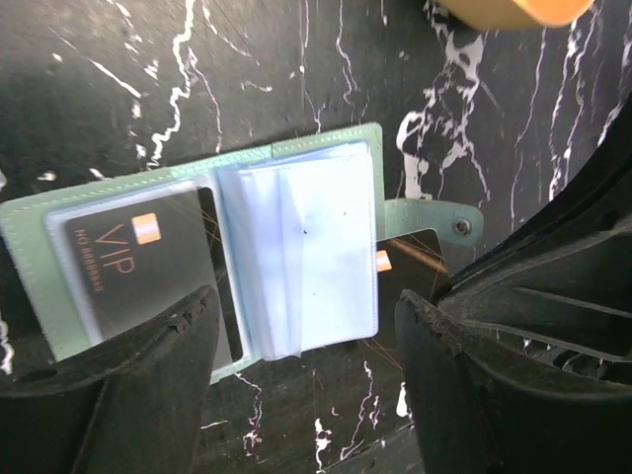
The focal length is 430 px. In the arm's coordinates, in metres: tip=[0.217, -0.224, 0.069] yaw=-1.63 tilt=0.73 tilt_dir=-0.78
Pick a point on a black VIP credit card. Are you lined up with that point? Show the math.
Black VIP credit card: at (146, 249)
Going straight down, the gripper lands at: (255, 252)
Gap right in the image ≈ -0.044 m
Gap up in the image ≈ 0.008 m
Image right, in the arm's axes = (cos(yaw), sin(yaw)) = (cos(-1.63), sin(-1.63)) = (-0.059, -0.998)
Image up, in the arm's axes = (-sin(yaw), cos(yaw)) = (0.998, -0.059)
Move = gap right × image right + gap up × image up = -0.044 × (-0.059, -0.998) + 0.008 × (0.998, -0.059) = (0.011, 0.043) m
Goal = tip + move = (0.217, -0.224) + (0.011, 0.043) = (0.228, -0.181) m
Distance to move = √(0.011² + 0.043²) = 0.044 m
Lined up (within 0.02 m)? 0.044 ≥ 0.02, so no
